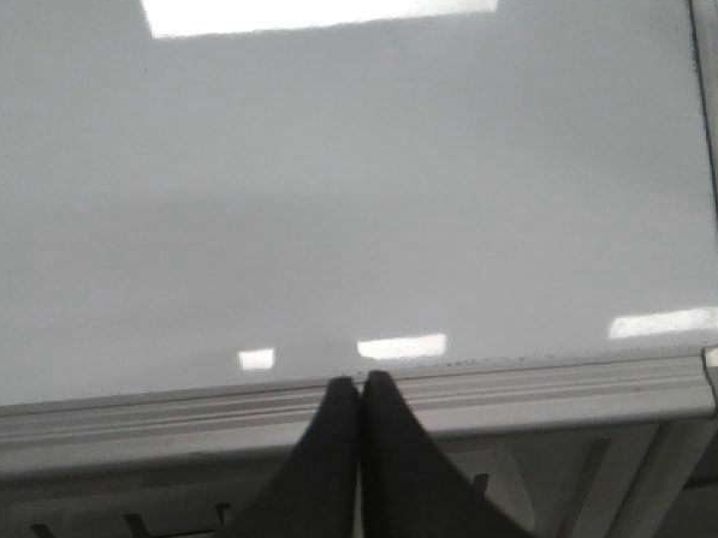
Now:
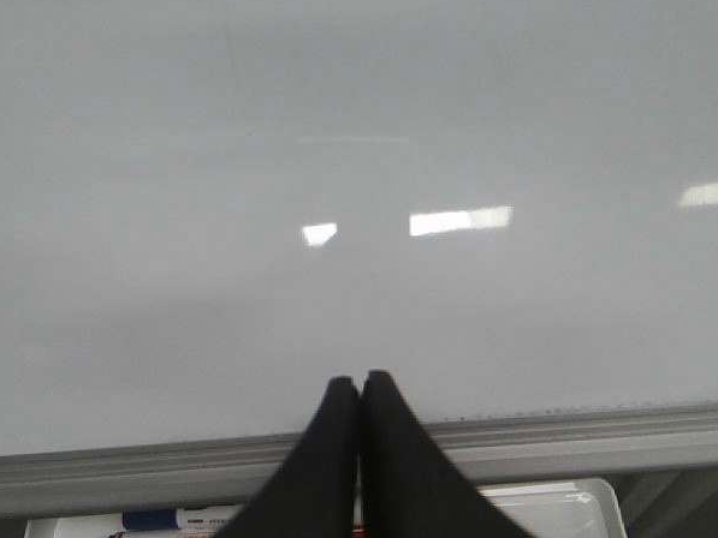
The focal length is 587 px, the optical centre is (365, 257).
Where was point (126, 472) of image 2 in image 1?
out of view
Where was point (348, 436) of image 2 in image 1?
on the gripper
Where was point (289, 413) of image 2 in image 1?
[184, 368]
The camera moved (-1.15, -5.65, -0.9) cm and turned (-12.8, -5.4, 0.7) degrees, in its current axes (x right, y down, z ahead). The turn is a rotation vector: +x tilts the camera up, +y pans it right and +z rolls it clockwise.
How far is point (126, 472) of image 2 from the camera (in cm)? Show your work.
Match in image 1: out of view, so can't triangulate
Depth ≈ 19.2 cm
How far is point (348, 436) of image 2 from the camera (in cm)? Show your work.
Match in image 1: it moves with the camera, so can't triangulate
Depth ≈ 8.8 cm
